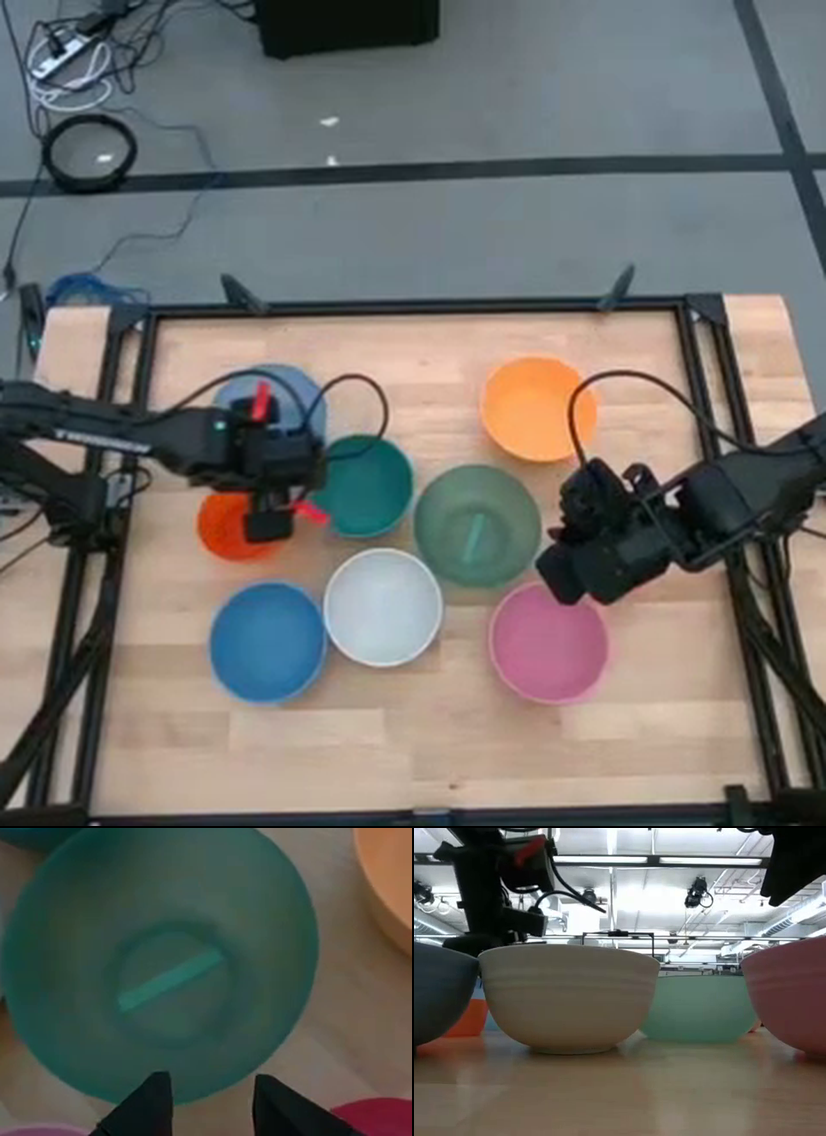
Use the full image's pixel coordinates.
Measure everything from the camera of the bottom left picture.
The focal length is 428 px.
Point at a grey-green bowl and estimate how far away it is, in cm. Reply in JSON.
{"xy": [164, 967], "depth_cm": 28.9}
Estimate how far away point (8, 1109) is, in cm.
29.0
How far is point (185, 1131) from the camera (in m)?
0.270
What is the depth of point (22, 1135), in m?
0.220
